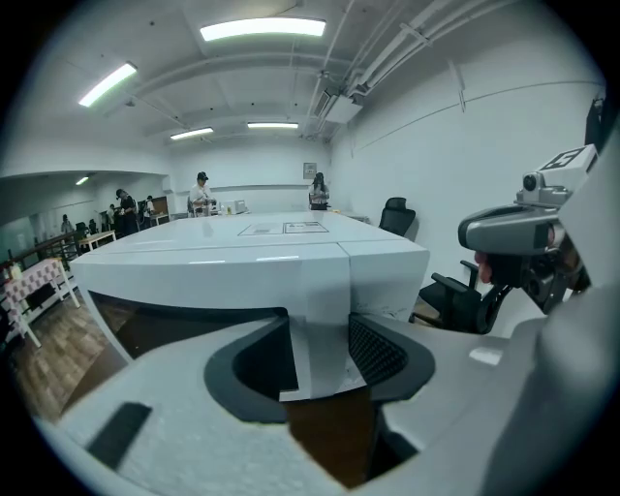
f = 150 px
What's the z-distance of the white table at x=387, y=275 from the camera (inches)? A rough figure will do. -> Its depth is about 4 inches.
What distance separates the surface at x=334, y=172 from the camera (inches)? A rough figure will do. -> The camera is 172 inches from the surface at x=334, y=172.
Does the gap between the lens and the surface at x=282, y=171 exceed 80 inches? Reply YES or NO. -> YES.
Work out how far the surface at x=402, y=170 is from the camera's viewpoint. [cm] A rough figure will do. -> It's about 175 centimeters away.
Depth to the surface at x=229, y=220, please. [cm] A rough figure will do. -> Roughly 18 centimeters from the viewpoint.
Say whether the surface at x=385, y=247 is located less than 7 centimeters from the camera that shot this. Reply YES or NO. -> NO.
